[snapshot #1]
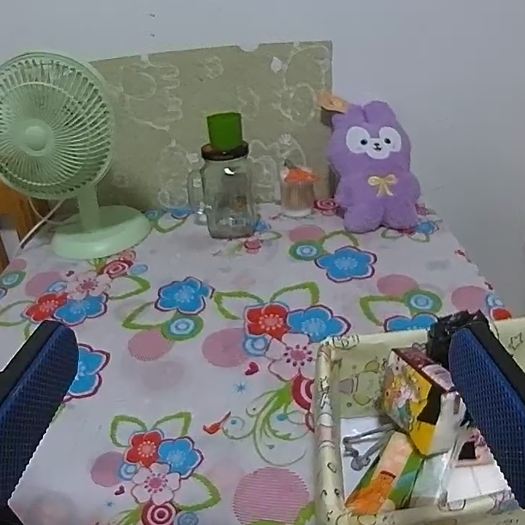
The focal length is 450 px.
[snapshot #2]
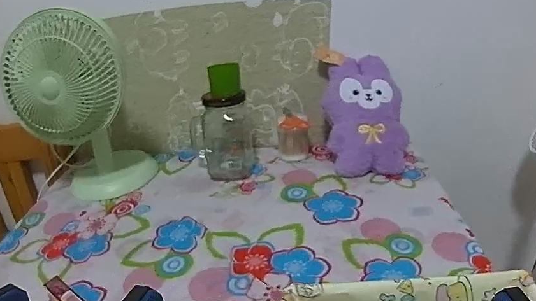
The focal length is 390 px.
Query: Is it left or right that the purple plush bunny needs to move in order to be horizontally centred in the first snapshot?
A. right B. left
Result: B. left
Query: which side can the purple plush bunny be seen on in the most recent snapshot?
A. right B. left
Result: A. right
